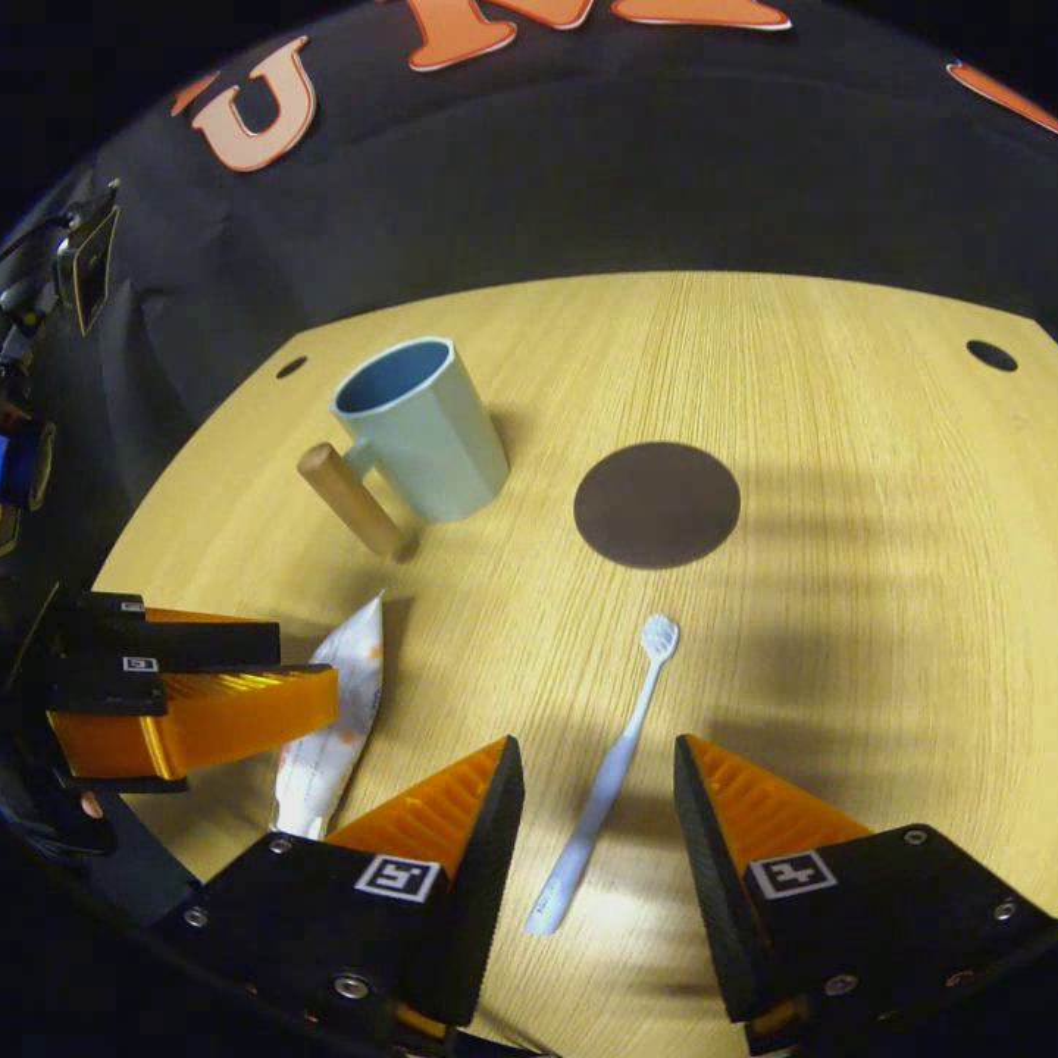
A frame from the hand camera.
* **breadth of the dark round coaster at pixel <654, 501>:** 9.6 cm
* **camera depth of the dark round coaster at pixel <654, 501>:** 26.9 cm
